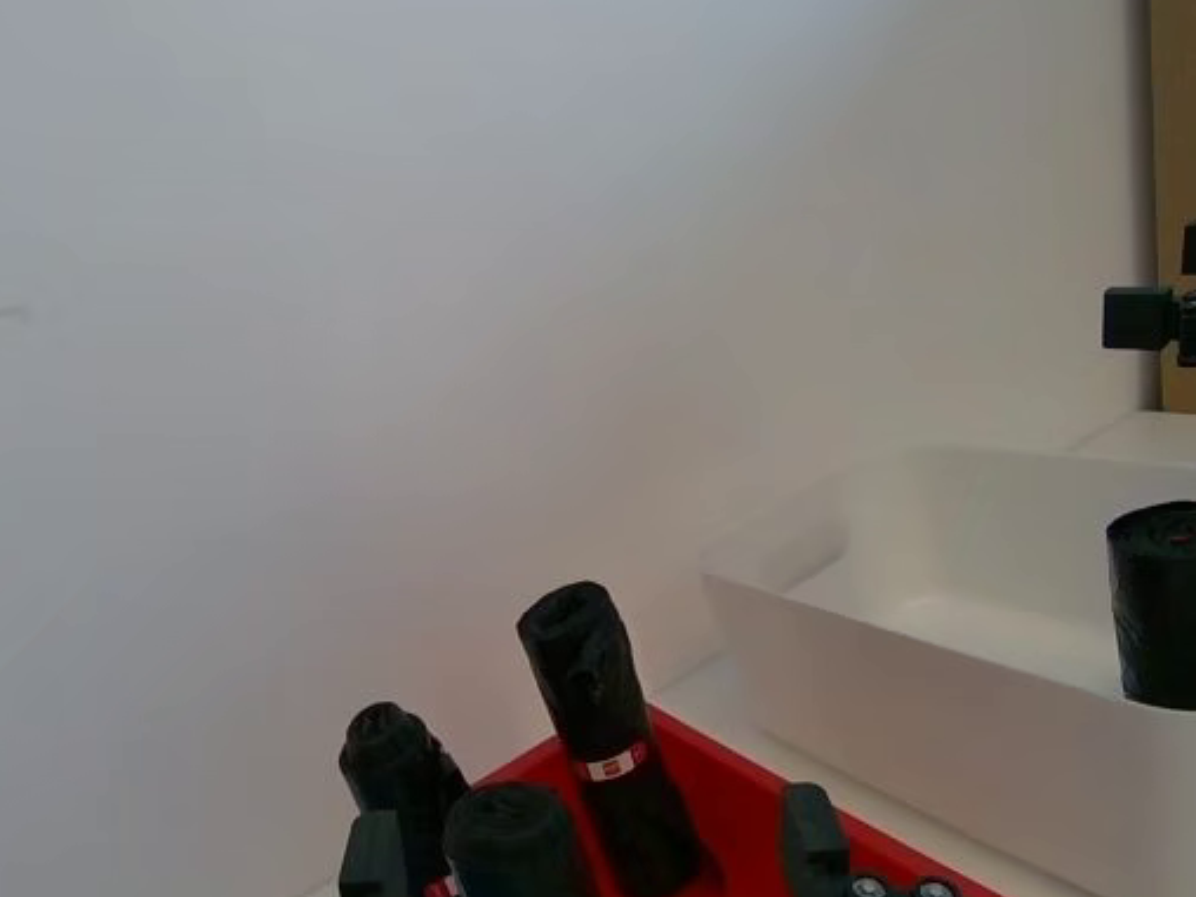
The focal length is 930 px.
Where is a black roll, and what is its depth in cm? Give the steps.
Position in the image: (573, 632)
Opposite edges: (571, 759), (650, 728)
Size in the image = √((650 - 571)² + (759 - 728)²) = 85 px
Physical size ≈ 3.8 cm
Distance from the camera = focal length · physical size / size in the image = 930 · 3.8 / 85 = 41.6 cm
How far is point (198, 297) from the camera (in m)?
0.45
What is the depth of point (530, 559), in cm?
56.7
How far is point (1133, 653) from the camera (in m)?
0.39
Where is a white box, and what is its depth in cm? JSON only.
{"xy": [954, 618], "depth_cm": 60.0}
